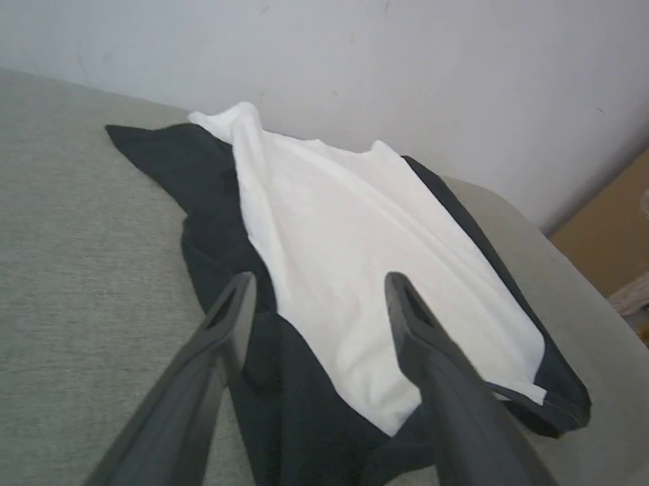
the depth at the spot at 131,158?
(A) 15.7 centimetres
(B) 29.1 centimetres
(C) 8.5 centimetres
B
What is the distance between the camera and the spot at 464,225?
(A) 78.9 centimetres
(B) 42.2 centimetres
B
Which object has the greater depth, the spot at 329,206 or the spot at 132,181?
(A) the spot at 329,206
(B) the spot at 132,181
A
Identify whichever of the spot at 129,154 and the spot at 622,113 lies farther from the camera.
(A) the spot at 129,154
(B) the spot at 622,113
B
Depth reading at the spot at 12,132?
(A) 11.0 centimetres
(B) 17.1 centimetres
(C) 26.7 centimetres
C
